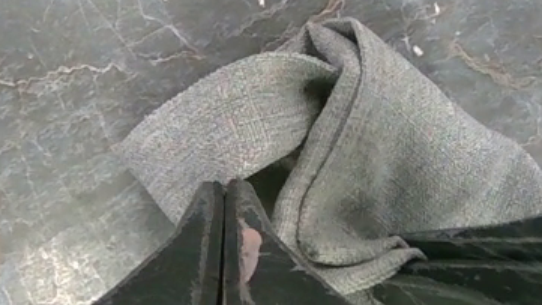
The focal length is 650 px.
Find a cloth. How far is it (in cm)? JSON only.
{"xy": [403, 169], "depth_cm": 18.7}
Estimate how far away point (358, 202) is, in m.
0.18
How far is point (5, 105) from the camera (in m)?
0.20
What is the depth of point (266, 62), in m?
0.18
